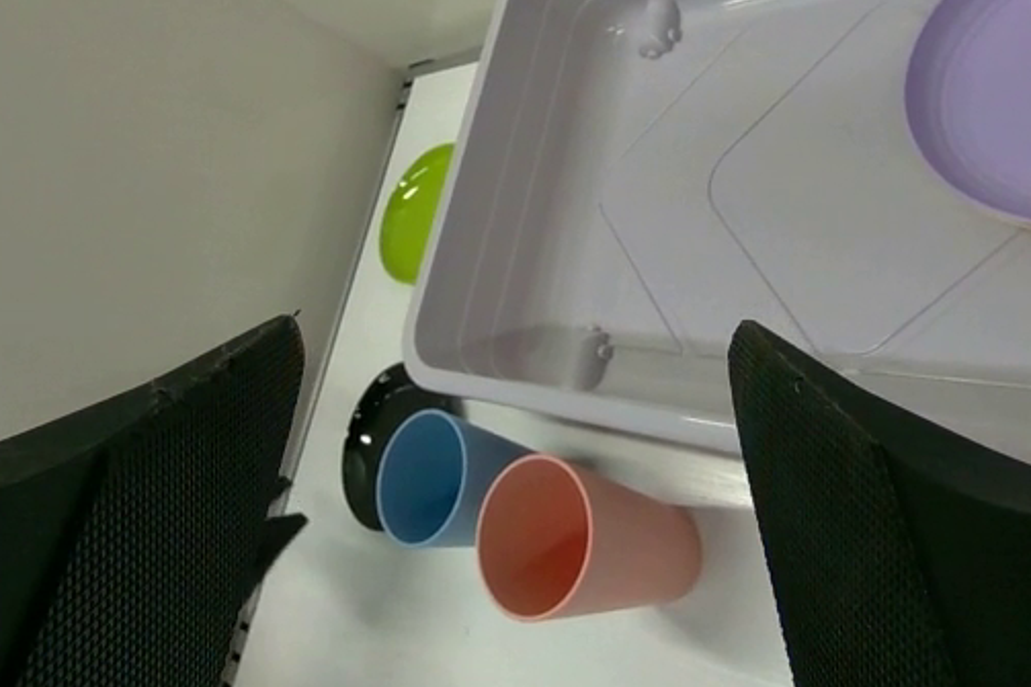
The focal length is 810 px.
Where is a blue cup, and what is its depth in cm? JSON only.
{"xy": [441, 462], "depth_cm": 55.9}
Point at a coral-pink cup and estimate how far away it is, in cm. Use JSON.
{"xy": [542, 560], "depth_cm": 47.9}
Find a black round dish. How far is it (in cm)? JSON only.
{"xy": [392, 396], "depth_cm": 76.1}
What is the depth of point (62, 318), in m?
0.745
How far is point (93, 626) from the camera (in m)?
0.081
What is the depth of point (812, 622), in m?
0.100
